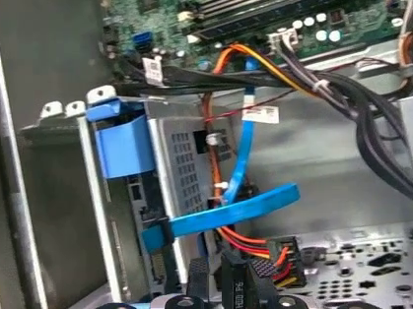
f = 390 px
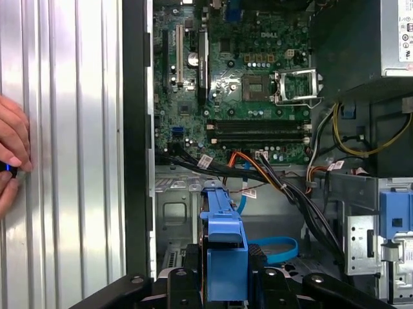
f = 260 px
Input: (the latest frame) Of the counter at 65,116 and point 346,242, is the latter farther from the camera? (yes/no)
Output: No.
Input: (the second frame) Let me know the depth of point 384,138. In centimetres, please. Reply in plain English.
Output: The picture puts point 384,138 at a depth of 38.8 cm.
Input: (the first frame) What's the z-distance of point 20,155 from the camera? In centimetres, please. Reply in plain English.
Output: The camera is separated from point 20,155 by 21.9 cm.
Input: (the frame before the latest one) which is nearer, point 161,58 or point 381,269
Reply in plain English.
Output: Of the two, point 161,58 and point 381,269, the one nearest the camera is point 381,269.
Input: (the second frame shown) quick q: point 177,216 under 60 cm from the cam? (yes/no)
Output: Yes.
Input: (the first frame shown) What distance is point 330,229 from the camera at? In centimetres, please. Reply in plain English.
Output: The picture puts point 330,229 at a depth of 32.6 cm.
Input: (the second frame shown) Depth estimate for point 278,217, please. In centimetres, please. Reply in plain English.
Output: Point 278,217 sits 41.8 cm from the camera.
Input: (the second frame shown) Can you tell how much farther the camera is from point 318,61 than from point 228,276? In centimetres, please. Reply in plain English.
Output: Compared with point 228,276, point 318,61 is farther from the lens by 25.6 cm.
